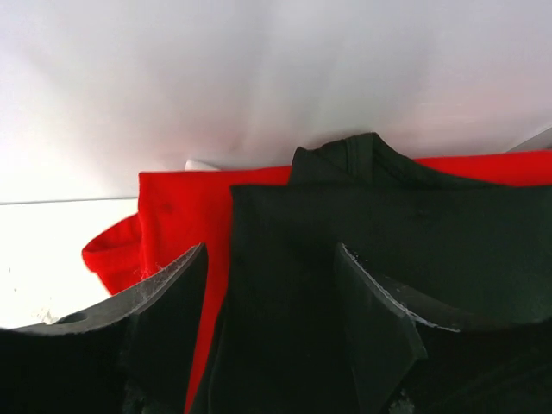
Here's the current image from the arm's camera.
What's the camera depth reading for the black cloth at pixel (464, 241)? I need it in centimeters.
Estimated at 14.6 cm.
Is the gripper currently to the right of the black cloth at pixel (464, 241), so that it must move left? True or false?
False
